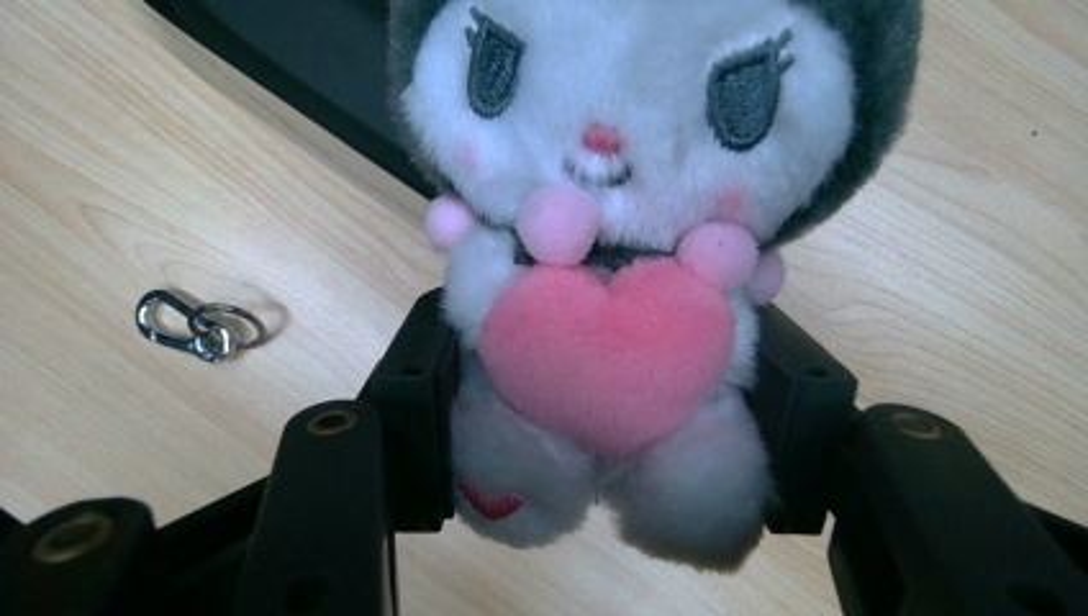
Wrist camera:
The pink heart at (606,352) is staying where it is; to get the silver carabiner there, must it go farther from the camera or closer to it?
closer
left or right: which way does the silver carabiner go to reach the pink heart?
right
If the fingers spread to 5 cm, is the silver carabiner narrow enough for them?
Yes
